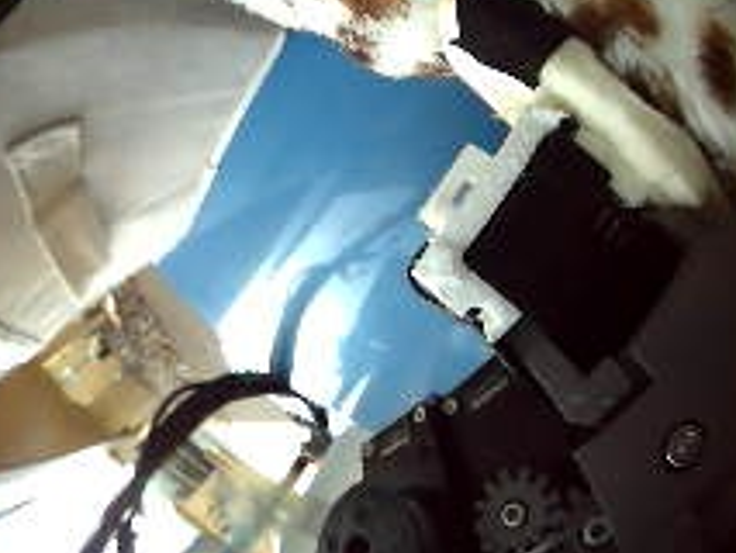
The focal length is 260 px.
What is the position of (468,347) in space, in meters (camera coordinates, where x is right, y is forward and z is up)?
(0.057, 0.145, -0.041)

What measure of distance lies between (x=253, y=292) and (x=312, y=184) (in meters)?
0.120

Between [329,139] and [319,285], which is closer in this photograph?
[329,139]

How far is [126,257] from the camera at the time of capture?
0.123 meters

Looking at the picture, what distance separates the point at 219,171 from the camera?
0.144m

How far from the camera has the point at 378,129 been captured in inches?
3.82

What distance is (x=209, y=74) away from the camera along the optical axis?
69 mm

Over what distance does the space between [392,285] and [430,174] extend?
0.204ft

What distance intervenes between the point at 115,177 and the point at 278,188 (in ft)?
0.271

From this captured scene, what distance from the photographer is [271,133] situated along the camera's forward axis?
0.380ft

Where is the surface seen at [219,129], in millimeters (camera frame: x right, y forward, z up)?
(-76, 108, 75)

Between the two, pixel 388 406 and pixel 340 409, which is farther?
pixel 340 409

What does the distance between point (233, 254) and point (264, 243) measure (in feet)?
0.142

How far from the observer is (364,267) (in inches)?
5.59

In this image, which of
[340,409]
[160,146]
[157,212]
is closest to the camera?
[160,146]

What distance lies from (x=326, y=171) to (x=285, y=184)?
2.9 centimetres

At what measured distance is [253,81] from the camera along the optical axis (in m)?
0.093

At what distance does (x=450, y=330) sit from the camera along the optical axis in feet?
0.467

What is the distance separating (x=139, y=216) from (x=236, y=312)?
153mm

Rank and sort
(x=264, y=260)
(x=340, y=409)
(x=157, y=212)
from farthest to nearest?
(x=340, y=409)
(x=264, y=260)
(x=157, y=212)

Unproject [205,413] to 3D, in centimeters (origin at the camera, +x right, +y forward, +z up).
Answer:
(-17.5, 24.2, -15.8)

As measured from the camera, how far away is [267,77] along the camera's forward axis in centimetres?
9.8

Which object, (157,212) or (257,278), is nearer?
(157,212)
